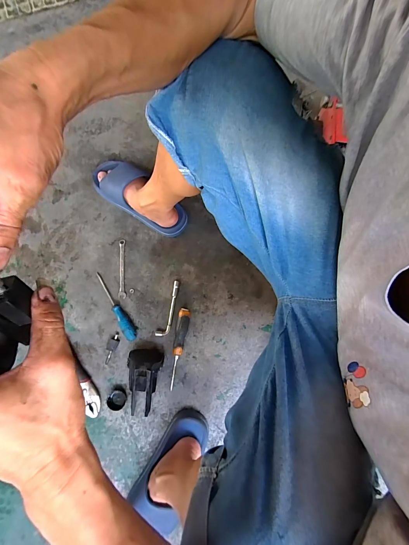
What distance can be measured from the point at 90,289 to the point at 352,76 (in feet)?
2.132

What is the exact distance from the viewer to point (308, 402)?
0.912 feet

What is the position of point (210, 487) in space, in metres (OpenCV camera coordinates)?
(0.007, 0.218, 0.263)

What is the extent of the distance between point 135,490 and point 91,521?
50.3 centimetres

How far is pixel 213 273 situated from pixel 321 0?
21.10 inches

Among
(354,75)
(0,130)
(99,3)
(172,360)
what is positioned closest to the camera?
(0,130)

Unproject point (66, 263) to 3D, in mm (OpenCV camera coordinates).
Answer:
(-361, -25, 679)

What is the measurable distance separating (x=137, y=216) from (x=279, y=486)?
628mm

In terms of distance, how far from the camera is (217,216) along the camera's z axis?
37.4 centimetres

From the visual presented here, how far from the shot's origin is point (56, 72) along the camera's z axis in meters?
0.167

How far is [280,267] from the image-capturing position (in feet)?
1.194

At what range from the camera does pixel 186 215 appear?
69.1 centimetres

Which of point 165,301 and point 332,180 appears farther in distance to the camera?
point 165,301

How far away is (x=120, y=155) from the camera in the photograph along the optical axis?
0.737m

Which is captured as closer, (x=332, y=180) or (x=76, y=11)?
(x=332, y=180)

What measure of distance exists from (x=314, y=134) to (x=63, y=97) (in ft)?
0.849

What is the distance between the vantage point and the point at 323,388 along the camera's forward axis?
0.976 feet

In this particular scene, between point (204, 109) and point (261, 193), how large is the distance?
105 mm

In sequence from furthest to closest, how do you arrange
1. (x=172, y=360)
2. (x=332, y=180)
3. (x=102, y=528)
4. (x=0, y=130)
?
1. (x=172, y=360)
2. (x=332, y=180)
3. (x=102, y=528)
4. (x=0, y=130)

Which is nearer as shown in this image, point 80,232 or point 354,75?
point 354,75

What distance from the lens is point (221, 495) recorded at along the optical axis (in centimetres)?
24.6

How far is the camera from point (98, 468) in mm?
190

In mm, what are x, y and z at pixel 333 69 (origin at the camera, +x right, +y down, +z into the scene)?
(108, -171, 217)
